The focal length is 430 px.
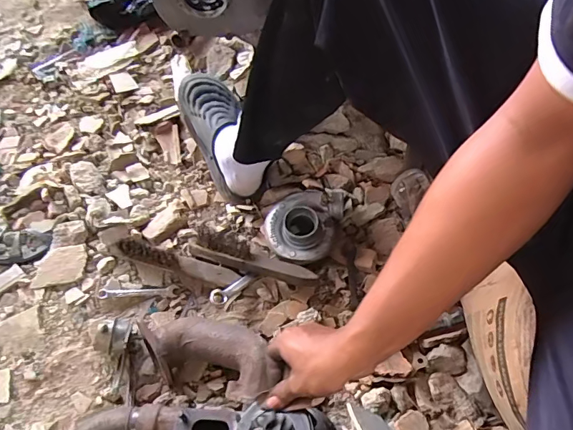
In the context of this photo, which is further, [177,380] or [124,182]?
[124,182]

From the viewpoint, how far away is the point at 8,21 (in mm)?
1044

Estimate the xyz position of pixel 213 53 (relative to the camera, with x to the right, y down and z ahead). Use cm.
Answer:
(-16.2, -36.1, 97.6)

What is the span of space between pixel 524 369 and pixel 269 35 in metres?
0.492

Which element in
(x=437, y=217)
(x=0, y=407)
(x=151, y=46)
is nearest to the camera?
(x=437, y=217)

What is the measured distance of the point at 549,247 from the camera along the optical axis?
0.391 m

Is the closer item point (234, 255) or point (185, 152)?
point (234, 255)

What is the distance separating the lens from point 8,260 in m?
0.737

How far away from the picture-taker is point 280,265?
2.347ft

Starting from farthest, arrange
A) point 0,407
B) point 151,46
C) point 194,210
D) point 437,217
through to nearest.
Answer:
point 151,46 → point 194,210 → point 0,407 → point 437,217

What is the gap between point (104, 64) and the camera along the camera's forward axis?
96.7cm

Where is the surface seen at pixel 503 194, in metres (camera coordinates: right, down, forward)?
(0.168, -0.015, 0.326)

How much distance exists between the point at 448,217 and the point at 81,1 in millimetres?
1069

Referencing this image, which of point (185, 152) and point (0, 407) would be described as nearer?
point (0, 407)

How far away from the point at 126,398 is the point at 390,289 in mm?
478

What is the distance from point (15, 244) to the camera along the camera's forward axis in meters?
0.762

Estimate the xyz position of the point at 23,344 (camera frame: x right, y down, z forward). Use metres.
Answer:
(-0.407, 0.201, 0.678)

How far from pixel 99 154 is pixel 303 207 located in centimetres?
42.6

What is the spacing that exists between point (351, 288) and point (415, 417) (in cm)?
22.4

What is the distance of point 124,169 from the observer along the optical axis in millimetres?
851

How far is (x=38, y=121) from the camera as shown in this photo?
91.4cm

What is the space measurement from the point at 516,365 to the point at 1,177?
907mm

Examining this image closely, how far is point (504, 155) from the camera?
321 mm
